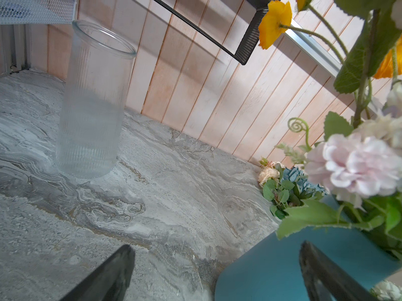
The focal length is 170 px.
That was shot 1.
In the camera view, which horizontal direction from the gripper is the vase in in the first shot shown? Left
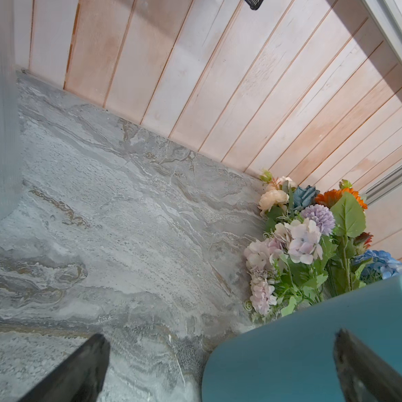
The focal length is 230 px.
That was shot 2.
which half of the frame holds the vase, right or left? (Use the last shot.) Right
